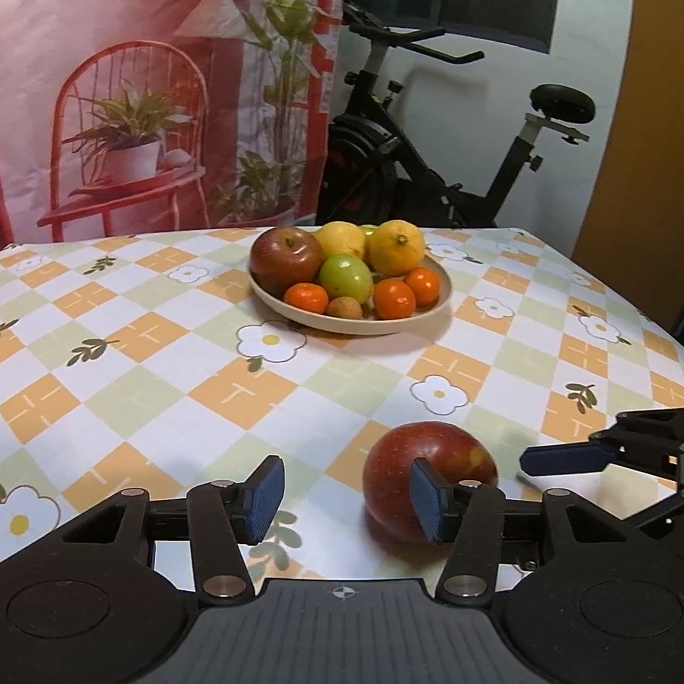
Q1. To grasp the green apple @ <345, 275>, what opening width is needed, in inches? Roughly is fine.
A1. I'd put it at 2 in.

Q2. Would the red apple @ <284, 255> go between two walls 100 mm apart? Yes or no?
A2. Yes

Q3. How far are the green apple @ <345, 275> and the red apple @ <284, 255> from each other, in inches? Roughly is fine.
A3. Straight line: 2 in.

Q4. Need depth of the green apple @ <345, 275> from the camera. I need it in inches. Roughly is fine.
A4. Close to 13 in.

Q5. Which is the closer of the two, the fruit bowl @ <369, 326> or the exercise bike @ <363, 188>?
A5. That would be the fruit bowl.

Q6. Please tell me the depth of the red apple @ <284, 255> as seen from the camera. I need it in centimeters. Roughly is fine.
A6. That's 33 cm.

